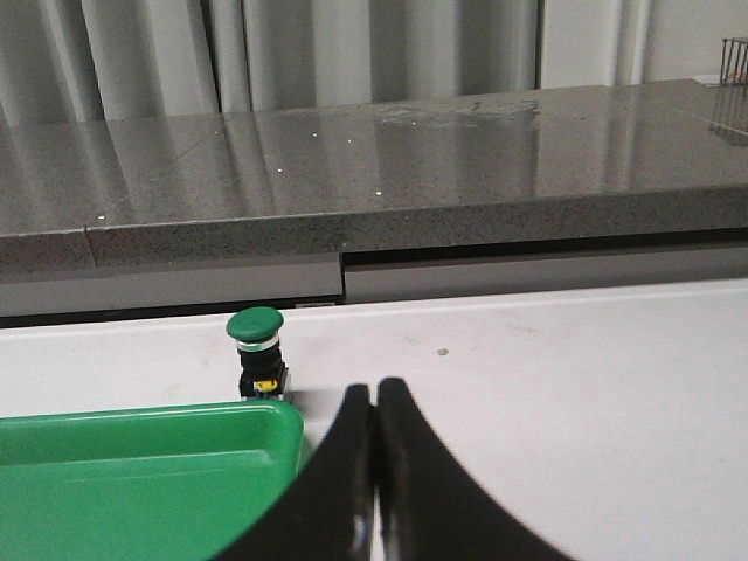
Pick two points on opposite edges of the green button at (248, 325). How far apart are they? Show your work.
Actual size ≈ 3.8 cm
Opposite edges: (226, 330), (282, 318)
Size in the image = √((282 − 226)² + (330 − 318)²) = 57 px
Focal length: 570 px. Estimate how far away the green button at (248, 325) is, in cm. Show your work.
Depth = focal length × actual size / size in the image = 570 × 3.8 / 57 = 38.0 cm
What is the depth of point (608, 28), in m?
1.052
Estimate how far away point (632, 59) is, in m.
1.069
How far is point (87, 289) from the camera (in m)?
0.561
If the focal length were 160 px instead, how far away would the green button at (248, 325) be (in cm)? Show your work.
Depth = focal length × actual size / size in the image = 160 × 3.8 / 57 = 10.7 cm
